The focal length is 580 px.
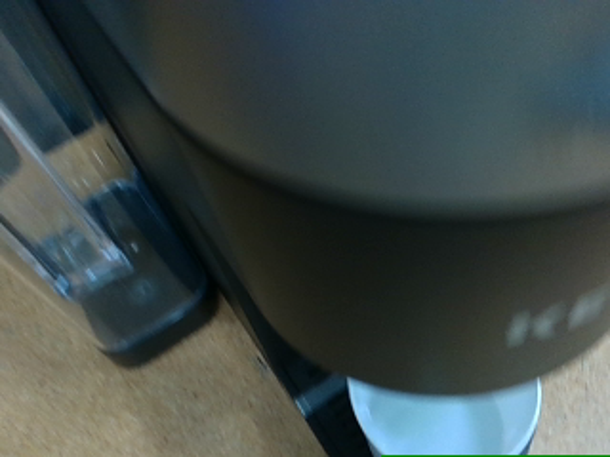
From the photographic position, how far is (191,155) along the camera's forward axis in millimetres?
96

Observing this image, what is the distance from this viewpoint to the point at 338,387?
1.038ft

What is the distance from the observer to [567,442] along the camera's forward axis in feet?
1.032

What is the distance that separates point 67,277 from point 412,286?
0.544ft

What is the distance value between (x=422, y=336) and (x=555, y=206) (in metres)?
0.043

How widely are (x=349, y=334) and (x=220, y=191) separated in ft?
0.131

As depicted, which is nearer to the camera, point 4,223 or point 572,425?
point 4,223

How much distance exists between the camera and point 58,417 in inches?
14.16

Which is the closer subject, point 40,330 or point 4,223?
point 4,223

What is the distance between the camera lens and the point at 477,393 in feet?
0.444

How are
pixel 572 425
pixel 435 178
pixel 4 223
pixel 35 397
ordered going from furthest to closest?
pixel 35 397 > pixel 572 425 > pixel 4 223 > pixel 435 178

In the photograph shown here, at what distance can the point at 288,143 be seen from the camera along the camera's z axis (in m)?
0.077

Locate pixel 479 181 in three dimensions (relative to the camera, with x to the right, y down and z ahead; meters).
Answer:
(0.020, -0.006, 0.070)

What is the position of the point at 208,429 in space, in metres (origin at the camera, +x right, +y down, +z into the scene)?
(-0.062, 0.118, 0.344)

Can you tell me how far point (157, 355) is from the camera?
36.9cm

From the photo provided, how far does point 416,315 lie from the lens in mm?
102

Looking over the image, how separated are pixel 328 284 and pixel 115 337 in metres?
0.271

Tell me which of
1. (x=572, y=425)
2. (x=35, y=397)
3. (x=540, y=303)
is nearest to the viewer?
(x=540, y=303)

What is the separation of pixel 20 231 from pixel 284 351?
0.155 metres

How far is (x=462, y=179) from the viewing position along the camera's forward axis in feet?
0.230

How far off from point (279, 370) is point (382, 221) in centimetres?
25.9

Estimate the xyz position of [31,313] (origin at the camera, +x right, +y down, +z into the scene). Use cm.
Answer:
(-19.4, 5.9, 40.3)

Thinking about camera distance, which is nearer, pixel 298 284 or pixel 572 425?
pixel 298 284
